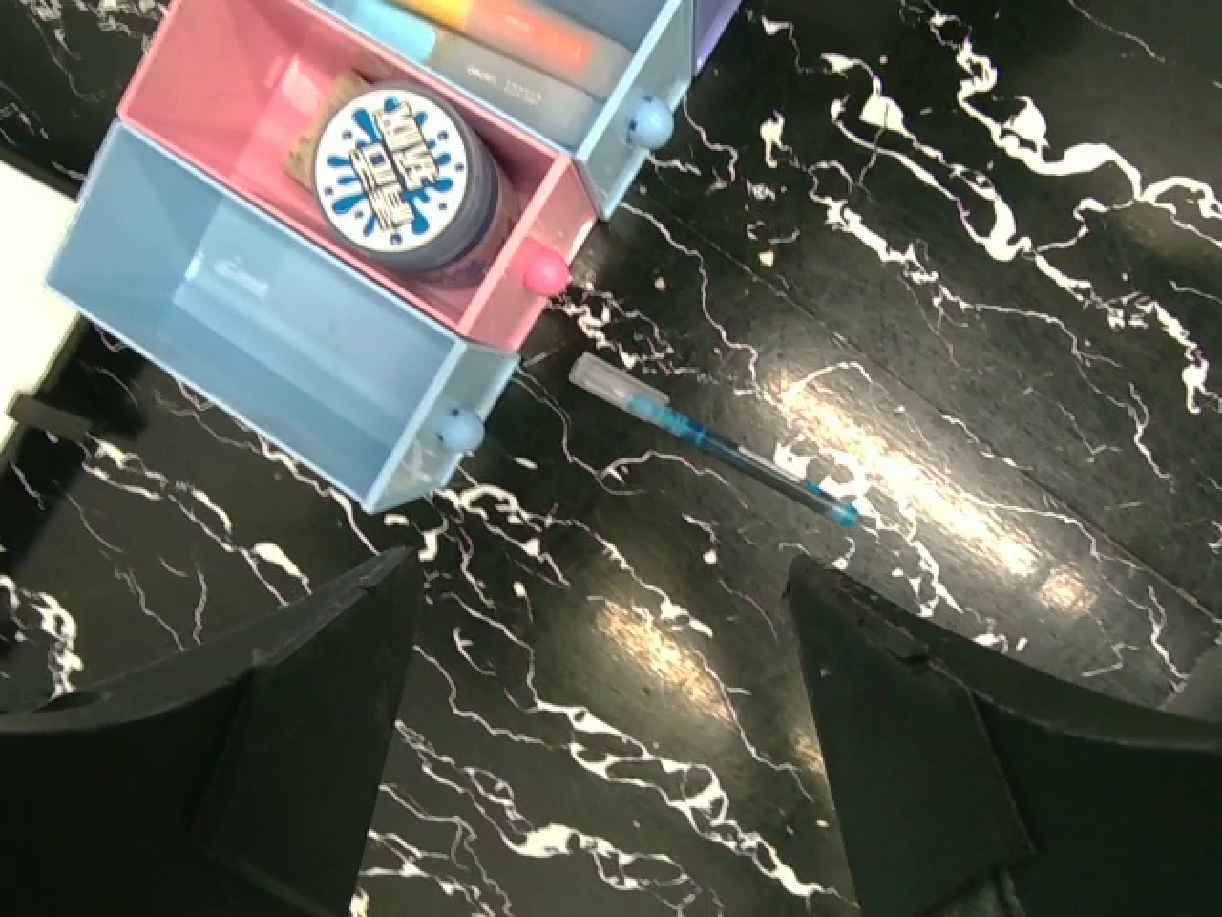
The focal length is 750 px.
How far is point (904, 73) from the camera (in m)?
0.324
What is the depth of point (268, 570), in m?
0.364
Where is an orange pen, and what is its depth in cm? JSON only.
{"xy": [524, 29], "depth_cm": 32.1}
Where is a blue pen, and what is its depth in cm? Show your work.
Location: (592, 373)
Edges: (576, 365), (856, 516)
Span in the image = sqrt((856 - 576)^2 + (516 - 365)^2) = 318 px
True span ≈ 14.2 cm
Distance = focal length * true span / span in the image = 750 * 14.2 / 318 = 33.5 cm
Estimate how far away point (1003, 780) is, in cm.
6.8
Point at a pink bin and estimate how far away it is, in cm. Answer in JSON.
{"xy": [231, 85], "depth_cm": 32.5}
